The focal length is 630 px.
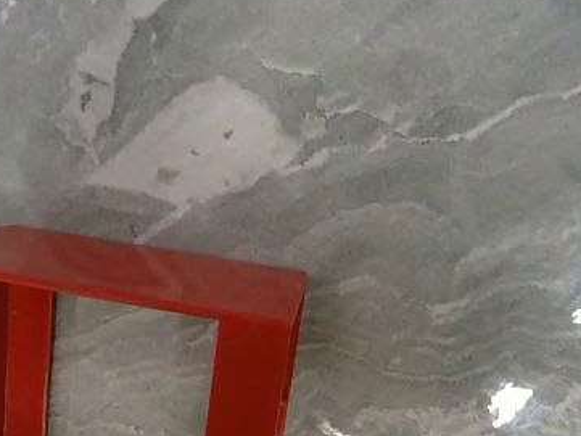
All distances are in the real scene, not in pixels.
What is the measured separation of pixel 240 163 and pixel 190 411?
0.048m

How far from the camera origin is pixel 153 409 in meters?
0.118

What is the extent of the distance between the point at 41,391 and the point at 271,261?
53 millimetres

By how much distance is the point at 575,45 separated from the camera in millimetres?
103

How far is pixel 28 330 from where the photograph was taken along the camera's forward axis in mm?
115

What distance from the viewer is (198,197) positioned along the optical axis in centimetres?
11.1

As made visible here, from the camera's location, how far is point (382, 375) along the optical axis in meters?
0.113

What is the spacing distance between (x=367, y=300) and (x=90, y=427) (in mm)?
60

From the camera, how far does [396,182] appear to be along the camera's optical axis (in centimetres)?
10.8

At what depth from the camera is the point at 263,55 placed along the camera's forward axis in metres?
0.107

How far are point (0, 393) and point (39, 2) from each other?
74 millimetres

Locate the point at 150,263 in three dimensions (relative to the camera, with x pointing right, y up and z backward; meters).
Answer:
(-0.023, -0.007, -0.101)

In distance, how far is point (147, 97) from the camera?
110mm

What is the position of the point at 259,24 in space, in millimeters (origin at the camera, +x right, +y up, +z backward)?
(-5, 32, -107)

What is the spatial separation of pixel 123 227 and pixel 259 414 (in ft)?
0.156

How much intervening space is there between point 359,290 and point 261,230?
2.0 centimetres

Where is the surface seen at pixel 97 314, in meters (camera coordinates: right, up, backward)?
(-0.037, -0.018, -0.116)

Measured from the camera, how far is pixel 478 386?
0.111 meters
